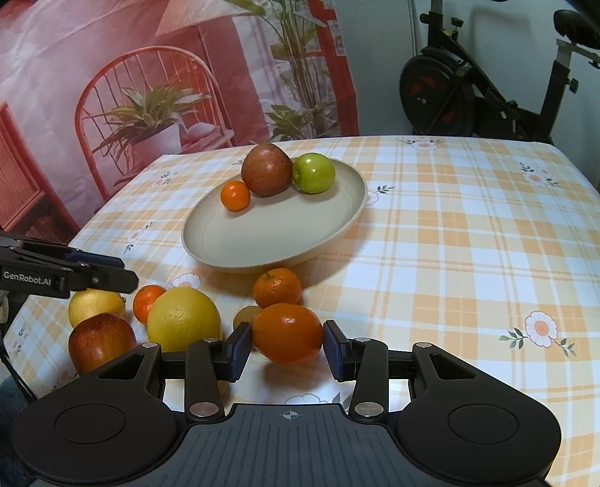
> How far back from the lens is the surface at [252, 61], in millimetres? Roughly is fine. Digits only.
668
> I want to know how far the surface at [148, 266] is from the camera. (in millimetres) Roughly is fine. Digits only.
307
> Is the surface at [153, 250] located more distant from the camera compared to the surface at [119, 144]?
no
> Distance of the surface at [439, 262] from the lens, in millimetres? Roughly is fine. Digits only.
203
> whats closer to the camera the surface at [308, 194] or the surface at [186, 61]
surface at [308, 194]
